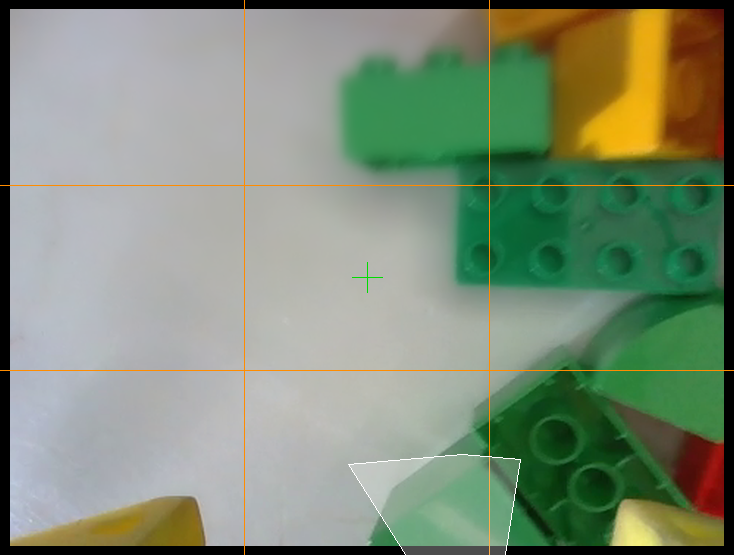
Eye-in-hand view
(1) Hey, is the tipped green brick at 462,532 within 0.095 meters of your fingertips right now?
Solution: Yep
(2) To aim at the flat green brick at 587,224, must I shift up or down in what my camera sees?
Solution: up
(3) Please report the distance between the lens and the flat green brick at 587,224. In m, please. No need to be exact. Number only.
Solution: 0.14
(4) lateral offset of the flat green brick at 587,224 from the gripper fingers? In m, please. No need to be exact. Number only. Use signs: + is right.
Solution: 0.04
